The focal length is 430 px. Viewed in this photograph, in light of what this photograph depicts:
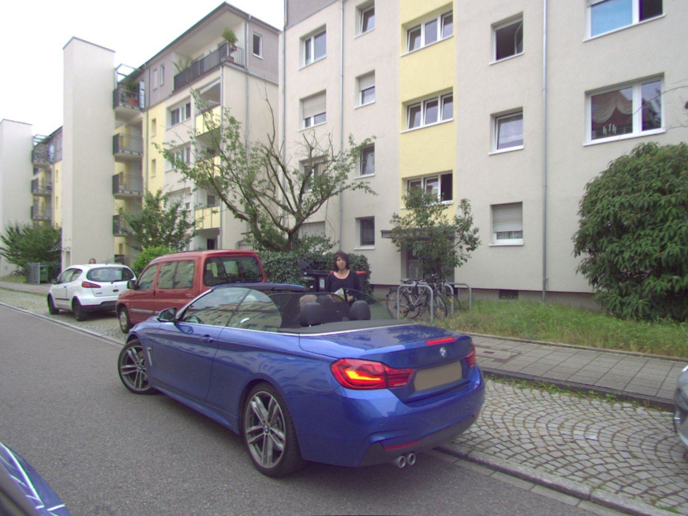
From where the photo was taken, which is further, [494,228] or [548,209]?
[494,228]

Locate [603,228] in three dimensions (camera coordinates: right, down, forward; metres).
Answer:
(5.07, -0.55, 8.18)

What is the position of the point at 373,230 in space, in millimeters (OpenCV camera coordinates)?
(1164, -1047, 16721)

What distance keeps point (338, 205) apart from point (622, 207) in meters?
11.2

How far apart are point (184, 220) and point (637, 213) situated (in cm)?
2451

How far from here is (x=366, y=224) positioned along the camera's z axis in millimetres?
17095

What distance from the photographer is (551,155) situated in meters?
11.8

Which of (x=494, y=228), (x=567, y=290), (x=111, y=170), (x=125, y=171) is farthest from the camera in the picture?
(x=125, y=171)

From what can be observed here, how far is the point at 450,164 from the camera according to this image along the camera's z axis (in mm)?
13958

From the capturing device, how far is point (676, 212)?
719 centimetres

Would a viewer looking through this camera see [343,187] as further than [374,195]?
Yes

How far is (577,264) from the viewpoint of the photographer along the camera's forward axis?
11.3 meters

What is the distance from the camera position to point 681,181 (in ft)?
23.9

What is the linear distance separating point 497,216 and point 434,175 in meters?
2.74

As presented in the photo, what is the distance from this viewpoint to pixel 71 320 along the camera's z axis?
12.2 metres

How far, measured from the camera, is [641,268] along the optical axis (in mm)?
7619

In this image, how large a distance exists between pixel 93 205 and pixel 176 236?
1173 cm

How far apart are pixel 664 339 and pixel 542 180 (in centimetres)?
675

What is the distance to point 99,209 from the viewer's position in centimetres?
3050

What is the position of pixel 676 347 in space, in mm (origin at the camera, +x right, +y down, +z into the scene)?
(4818, 1252, 6015)

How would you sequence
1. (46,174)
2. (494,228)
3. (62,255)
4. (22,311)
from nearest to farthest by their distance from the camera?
(494,228)
(22,311)
(62,255)
(46,174)

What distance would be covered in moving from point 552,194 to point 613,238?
12.9 ft

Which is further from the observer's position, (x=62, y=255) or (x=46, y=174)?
(x=46, y=174)
